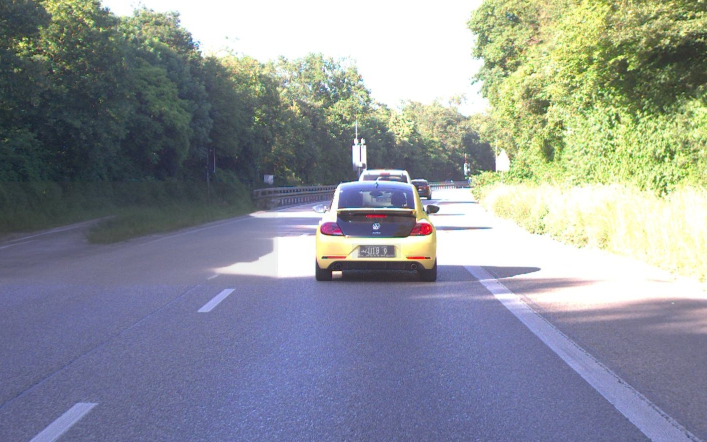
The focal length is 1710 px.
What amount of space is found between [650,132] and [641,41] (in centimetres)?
543

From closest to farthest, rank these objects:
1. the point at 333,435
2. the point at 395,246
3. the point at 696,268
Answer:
the point at 333,435 < the point at 395,246 < the point at 696,268

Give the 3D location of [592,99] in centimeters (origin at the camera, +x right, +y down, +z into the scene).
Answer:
(828, -416, 5906)

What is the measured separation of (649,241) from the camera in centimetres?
3213

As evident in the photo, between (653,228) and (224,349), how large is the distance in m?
18.1

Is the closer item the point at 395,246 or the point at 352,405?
the point at 352,405

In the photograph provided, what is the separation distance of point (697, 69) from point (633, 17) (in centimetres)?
774

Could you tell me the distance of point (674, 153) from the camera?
153 feet

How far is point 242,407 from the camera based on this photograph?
1125 cm

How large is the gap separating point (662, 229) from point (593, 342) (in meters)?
15.5

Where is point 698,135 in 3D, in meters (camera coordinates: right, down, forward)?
(8.86, -2.17, 43.81)

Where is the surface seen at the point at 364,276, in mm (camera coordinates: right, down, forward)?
(162, 819, 25640)

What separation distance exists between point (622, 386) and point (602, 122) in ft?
168

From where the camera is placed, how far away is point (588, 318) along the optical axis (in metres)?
18.5

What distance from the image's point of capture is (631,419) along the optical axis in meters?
10.8

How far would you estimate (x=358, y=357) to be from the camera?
14338 millimetres

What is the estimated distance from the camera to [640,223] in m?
33.2

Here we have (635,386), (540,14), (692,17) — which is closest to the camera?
(635,386)

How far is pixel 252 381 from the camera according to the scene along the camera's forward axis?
12.6 metres

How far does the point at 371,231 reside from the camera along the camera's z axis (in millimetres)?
23482

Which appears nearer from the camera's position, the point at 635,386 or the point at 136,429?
the point at 136,429

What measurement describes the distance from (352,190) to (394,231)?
1121 millimetres

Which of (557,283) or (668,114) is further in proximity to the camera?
(668,114)
